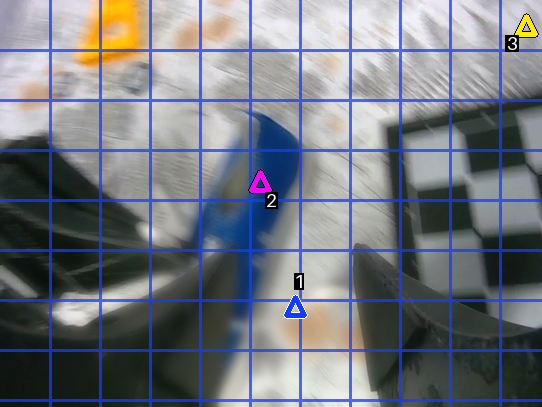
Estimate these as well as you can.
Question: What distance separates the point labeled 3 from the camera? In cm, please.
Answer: 25 centimeters

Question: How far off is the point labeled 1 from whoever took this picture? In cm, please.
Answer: 28 centimeters

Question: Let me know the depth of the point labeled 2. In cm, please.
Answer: 25 centimeters

